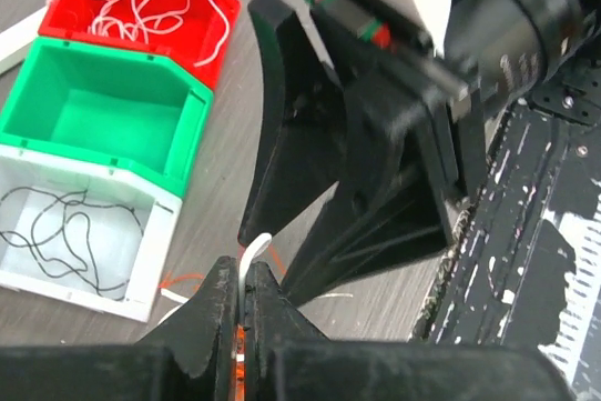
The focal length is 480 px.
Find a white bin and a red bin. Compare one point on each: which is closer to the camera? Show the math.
White bin: pixel (22, 246), depth ≈ 48.2 cm
Red bin: pixel (172, 24), depth ≈ 56.1 cm
Comparison: 48.2 < 56.1
Answer: white bin
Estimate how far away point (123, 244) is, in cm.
48.0
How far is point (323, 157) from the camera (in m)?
0.218
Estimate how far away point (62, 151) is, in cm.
43.1
